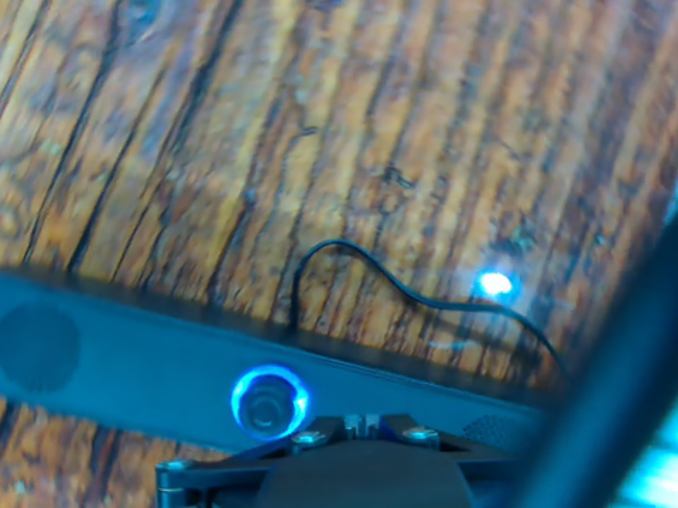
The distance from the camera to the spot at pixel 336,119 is 36.1 cm.
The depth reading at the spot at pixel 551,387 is 36.3 cm.
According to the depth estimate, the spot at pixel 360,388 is 31.2 cm from the camera.
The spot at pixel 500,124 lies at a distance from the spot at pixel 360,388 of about 16.8 cm.
